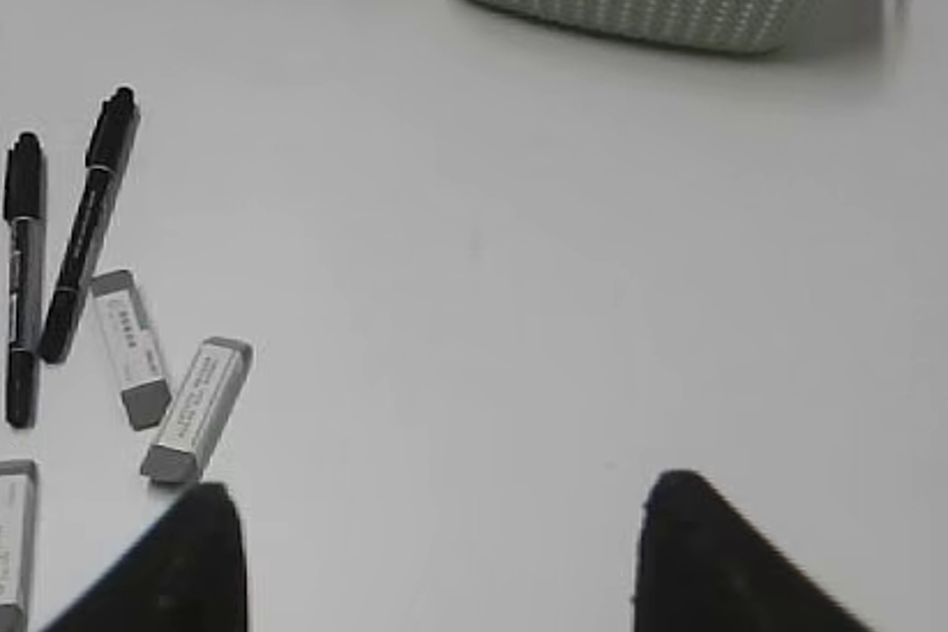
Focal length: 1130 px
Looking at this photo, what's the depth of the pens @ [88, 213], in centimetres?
About 41.8 centimetres from the camera.
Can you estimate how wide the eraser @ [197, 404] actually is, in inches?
The eraser @ [197, 404]: about 0.7 inches.
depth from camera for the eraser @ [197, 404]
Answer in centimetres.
Its depth is about 36.7 centimetres.
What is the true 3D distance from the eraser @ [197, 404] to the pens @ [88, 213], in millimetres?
They're about 99 millimetres apart.
